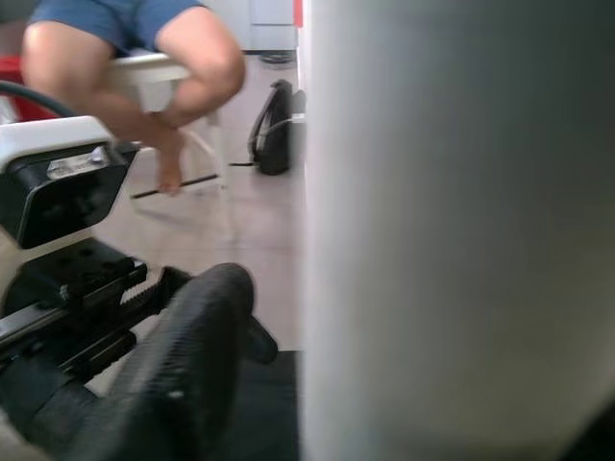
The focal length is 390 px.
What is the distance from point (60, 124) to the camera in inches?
6.34

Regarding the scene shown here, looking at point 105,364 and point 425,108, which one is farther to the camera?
point 105,364

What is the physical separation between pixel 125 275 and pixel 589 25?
195 mm

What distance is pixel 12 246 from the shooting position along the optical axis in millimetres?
158

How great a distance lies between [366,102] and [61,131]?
0.149 m

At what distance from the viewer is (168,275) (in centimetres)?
20.5

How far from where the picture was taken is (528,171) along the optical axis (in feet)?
0.180

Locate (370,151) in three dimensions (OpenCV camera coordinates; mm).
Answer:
(10, -12, 62)

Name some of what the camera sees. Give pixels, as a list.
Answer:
- dark bag (274, 129)

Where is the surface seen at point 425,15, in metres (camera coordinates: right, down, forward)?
(0.016, -0.030, 0.055)

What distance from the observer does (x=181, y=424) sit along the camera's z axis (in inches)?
2.49

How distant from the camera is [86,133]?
0.165 metres

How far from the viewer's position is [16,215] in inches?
5.92

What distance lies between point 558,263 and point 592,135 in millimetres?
18

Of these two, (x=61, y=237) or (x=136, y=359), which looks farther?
(x=61, y=237)

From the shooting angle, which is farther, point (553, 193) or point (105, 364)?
point (105, 364)

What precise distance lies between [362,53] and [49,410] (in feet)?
0.556

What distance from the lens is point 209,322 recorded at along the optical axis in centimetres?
7.5
